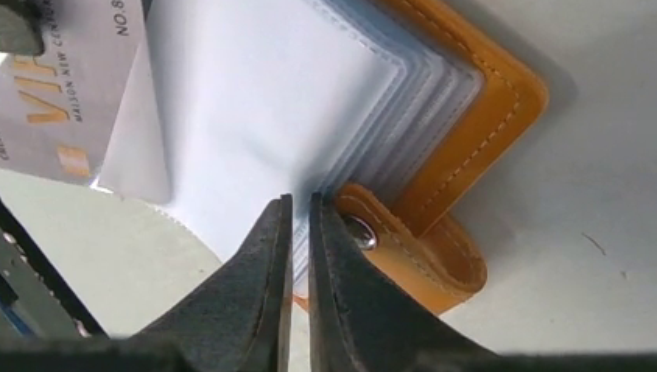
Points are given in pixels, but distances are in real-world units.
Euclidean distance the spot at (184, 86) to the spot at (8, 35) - 3.8 cm.
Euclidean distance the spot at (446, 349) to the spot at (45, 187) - 21.2 cm.
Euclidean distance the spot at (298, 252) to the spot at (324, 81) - 4.3 cm.
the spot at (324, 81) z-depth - 12.5 cm.
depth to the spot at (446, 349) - 7.4 cm.
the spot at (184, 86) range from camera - 14.8 cm.
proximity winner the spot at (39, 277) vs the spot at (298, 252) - The spot at (298, 252).
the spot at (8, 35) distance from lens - 13.6 cm.
